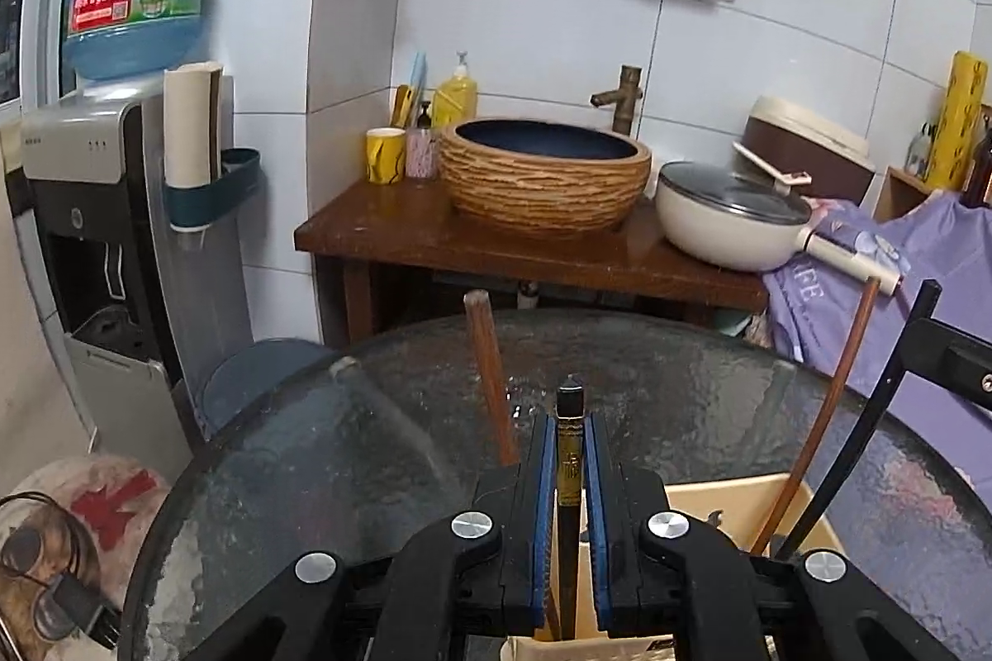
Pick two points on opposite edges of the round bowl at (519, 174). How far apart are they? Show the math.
Real size ≈ 34.1 cm
Edge pixels: (440, 164), (640, 192)
Apparent size = √((640 - 440)² + (192 - 164)²) = 202 px
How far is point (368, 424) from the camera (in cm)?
42.0
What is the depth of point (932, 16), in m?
0.940
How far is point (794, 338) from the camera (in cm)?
77.7
